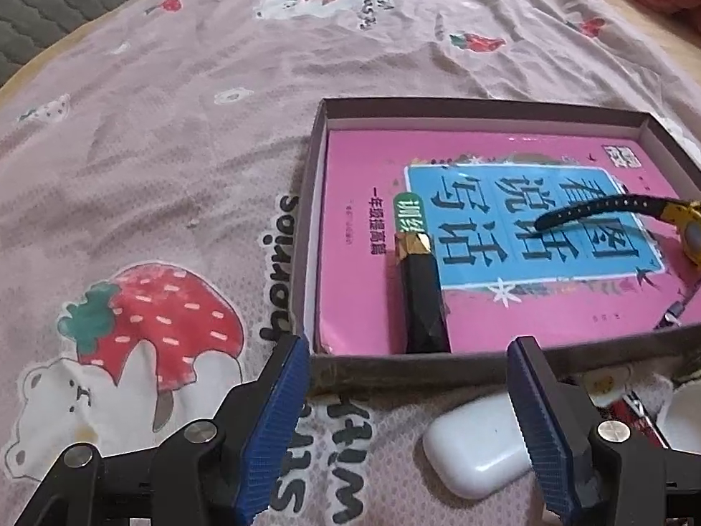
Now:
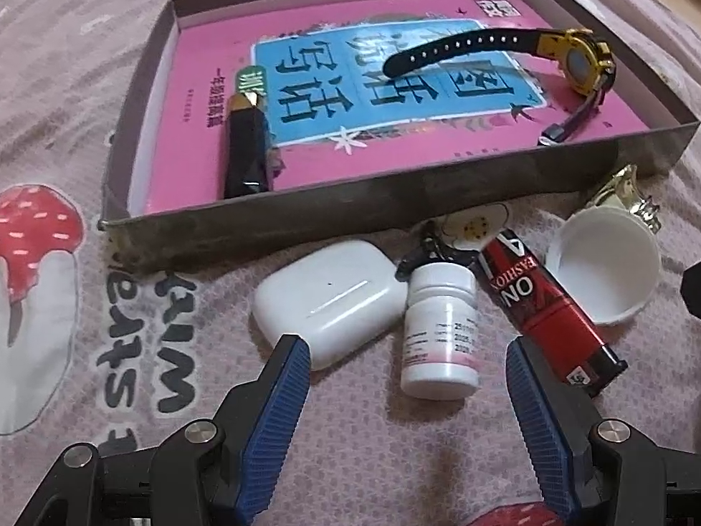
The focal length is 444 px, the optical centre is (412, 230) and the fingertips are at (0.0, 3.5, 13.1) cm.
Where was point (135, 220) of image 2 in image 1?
[331, 357]
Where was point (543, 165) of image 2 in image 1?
[662, 338]
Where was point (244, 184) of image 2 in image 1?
[428, 337]
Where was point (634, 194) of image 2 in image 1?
out of view
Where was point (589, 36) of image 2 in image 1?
out of view
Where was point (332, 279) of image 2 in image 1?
[498, 426]
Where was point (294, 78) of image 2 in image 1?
[450, 215]
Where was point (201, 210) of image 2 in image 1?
[395, 360]
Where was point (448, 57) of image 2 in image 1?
[587, 215]
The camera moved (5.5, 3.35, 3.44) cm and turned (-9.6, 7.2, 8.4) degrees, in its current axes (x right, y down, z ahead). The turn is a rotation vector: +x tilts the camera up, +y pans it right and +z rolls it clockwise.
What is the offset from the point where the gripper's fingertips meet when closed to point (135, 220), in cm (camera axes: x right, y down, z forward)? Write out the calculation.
Match in image 1: (331, 357)
Lens distortion: too large to triangulate
Estimated depth ≈ 14.6 cm
Right of the camera ≈ -10.6 cm
Down from the camera ≈ -0.4 cm
From the fingertips = (right, down, depth) − fingertips = (-10.6, -0.4, 14.6) − (0.0, 3.5, 13.1) = (-10.6, -3.9, 1.5) cm
Between the fingers? no
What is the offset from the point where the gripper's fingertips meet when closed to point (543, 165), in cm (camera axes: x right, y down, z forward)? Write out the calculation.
Match in image 1: (662, 338)
Lens distortion: too large to triangulate
Estimated depth ≈ 19.1 cm
Right of the camera ≈ 5.9 cm
Down from the camera ≈ -2.9 cm
From the fingertips = (right, down, depth) − fingertips = (5.9, -2.9, 19.1) − (0.0, 3.5, 13.1) = (5.9, -6.4, 6.0) cm
Between the fingers? no
